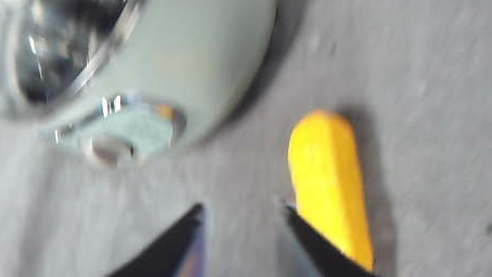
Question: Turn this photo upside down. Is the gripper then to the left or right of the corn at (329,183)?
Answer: right

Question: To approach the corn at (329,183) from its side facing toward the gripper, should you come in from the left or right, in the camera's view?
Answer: left

